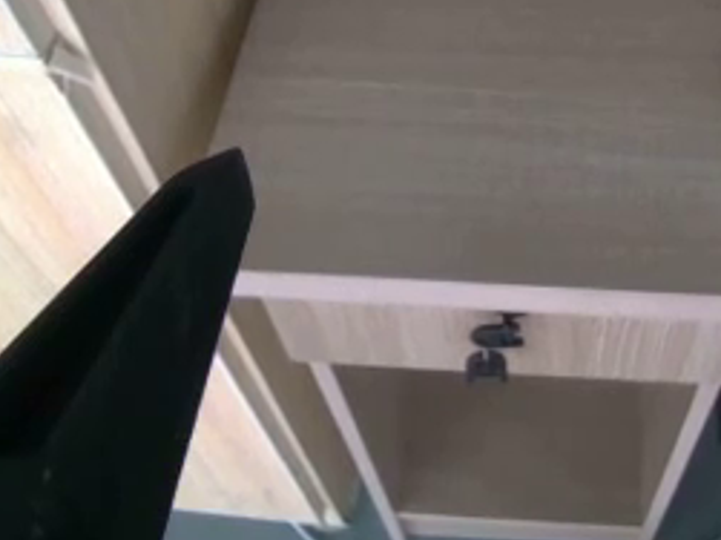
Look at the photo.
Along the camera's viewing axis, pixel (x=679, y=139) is 19.7 in out.
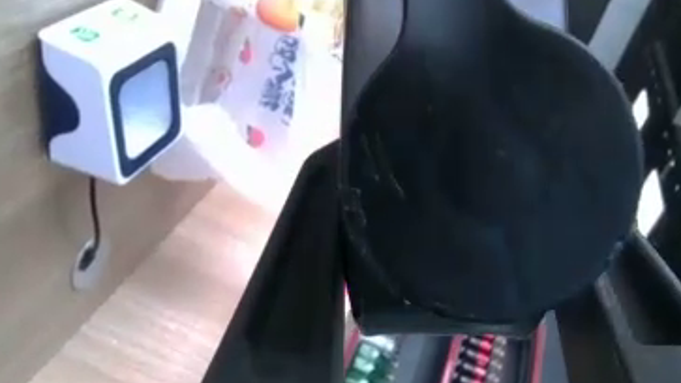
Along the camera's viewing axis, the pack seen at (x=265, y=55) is 23.7 in out.
